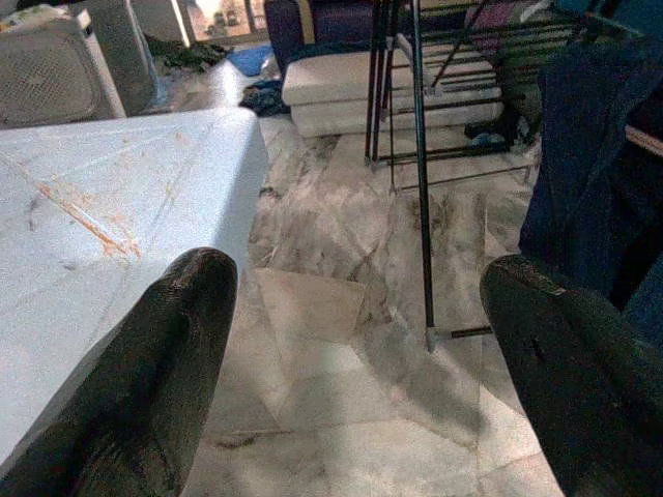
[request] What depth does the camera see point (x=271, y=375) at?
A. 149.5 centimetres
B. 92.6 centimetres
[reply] B.
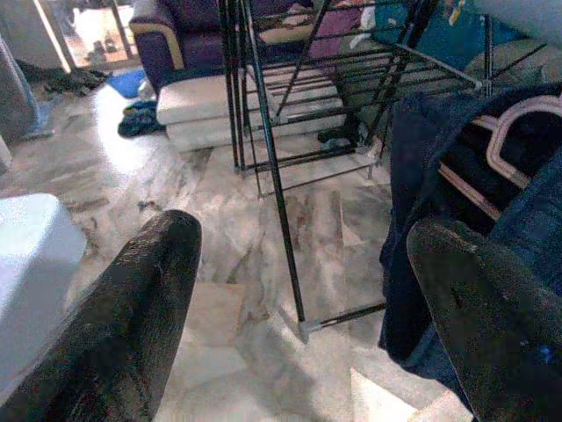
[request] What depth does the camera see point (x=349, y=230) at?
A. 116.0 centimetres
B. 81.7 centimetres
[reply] A.
